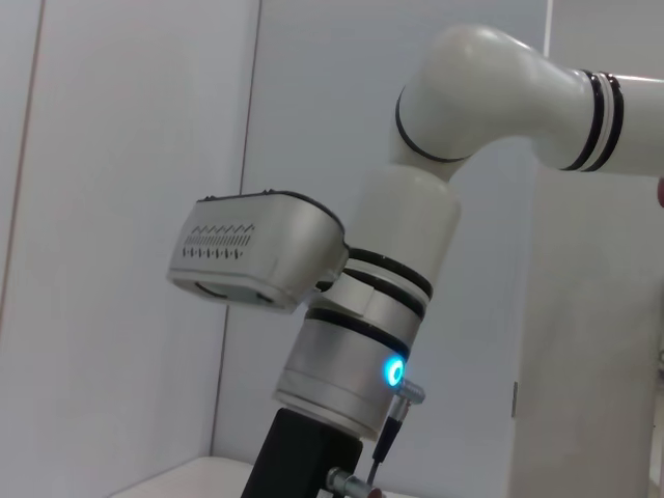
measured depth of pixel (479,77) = 34.1 centimetres.
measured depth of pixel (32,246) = 51.8 centimetres.
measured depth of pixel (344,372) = 34.5 centimetres.
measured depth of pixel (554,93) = 36.1 centimetres.
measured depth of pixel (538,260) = 138.3 centimetres.
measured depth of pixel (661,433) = 131.8 centimetres.
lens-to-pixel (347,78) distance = 81.3 centimetres.
